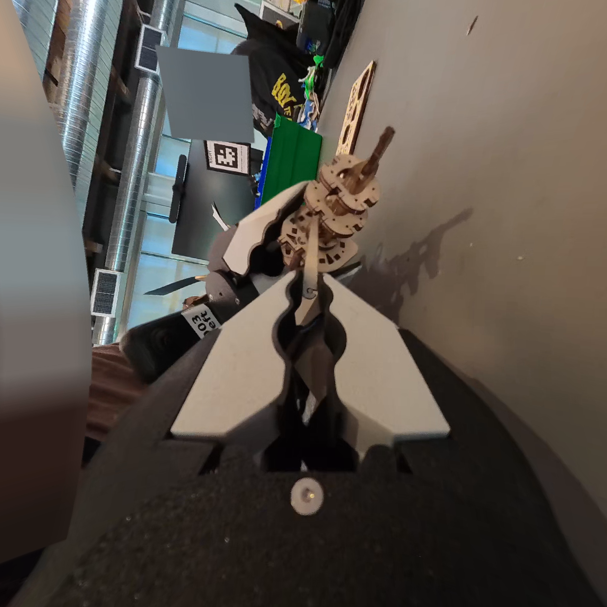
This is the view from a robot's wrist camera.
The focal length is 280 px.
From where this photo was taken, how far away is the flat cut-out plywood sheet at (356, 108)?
About 350 millimeters.
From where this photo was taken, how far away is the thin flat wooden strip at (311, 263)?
About 145 millimeters.
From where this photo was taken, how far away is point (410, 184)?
About 188 millimeters.
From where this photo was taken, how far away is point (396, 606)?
About 38 millimeters.
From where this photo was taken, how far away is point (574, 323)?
About 79 millimeters.
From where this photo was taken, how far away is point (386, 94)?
About 265 millimeters.
